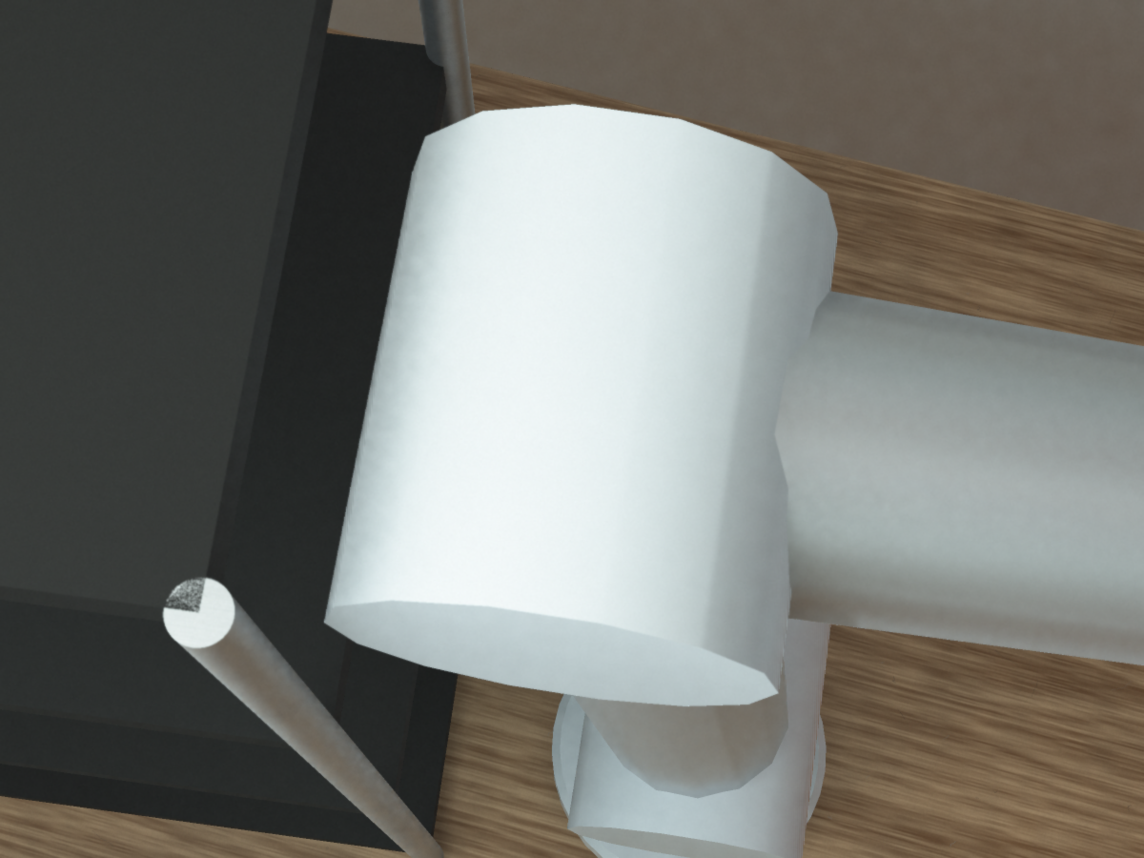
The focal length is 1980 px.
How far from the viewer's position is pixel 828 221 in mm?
453

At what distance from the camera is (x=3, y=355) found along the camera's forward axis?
38.9 cm

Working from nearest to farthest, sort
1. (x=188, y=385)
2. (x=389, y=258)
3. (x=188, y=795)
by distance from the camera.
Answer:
1. (x=188, y=385)
2. (x=389, y=258)
3. (x=188, y=795)

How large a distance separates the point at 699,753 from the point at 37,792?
1.363 feet

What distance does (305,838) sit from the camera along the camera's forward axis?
3.226 ft

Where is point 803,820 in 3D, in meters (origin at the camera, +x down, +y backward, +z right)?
(0.168, -0.849, 0.099)

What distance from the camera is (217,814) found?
0.97 metres

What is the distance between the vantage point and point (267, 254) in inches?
15.56

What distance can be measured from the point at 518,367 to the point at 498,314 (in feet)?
0.04

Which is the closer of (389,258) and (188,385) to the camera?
(188,385)

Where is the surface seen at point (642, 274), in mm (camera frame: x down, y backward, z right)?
(-32, -412, 15)

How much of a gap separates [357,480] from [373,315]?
18.2cm

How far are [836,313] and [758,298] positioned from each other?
0.098 ft

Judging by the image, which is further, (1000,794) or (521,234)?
(1000,794)

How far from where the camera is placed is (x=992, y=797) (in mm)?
990

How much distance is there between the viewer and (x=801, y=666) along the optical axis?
84.6 cm

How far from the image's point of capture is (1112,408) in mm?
450

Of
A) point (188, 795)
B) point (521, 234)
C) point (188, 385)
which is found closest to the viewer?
point (188, 385)

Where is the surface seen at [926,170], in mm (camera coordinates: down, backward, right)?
(-213, -1628, 291)

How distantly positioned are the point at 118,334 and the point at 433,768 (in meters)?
0.62

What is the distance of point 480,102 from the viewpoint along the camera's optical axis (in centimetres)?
109.6

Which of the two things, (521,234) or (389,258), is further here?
(389,258)

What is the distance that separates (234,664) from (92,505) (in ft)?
0.14
